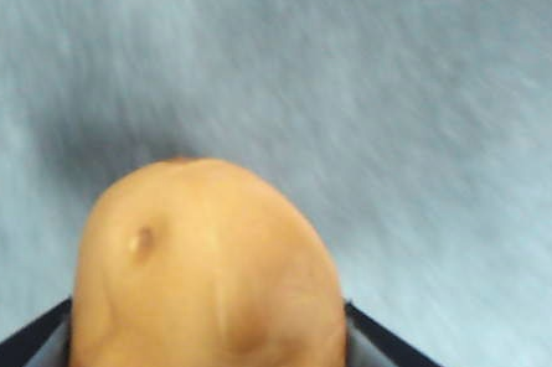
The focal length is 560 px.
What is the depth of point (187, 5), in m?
0.148
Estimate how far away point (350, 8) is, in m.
0.146
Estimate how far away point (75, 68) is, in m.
0.152
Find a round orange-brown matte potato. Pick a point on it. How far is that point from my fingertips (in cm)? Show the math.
Where the fingertips would meet: pixel (211, 313), depth ≈ 13.4 cm
Round orange-brown matte potato: pixel (209, 344), depth ≈ 9.0 cm
Forward = object depth - fingertip depth = 9.0 - 13.4 = -4.4 cm
Right of the fingertips ≈ 0.0 cm
Down from the fingertips ≈ -0.4 cm
Distance = √(forward² + right² + down²) = √((-4.4)² + 0.0² + (-0.4)²) = 4.4 cm
